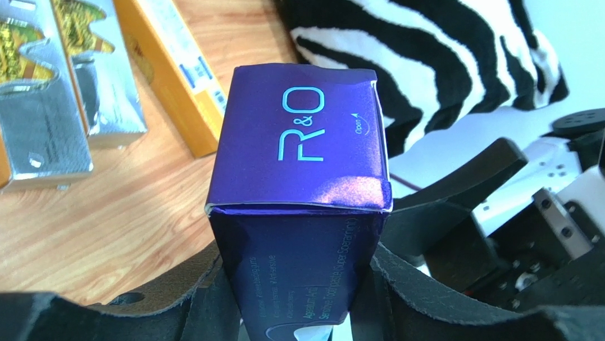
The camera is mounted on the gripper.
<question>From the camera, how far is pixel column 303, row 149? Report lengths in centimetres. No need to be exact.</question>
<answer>9 centimetres</answer>
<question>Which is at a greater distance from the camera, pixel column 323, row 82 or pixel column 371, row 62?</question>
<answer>Pixel column 371, row 62</answer>
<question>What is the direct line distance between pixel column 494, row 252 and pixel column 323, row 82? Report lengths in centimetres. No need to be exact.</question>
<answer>17 centimetres</answer>
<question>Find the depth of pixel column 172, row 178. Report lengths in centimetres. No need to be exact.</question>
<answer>34 centimetres</answer>
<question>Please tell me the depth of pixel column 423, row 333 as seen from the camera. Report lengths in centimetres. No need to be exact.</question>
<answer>6 centimetres</answer>
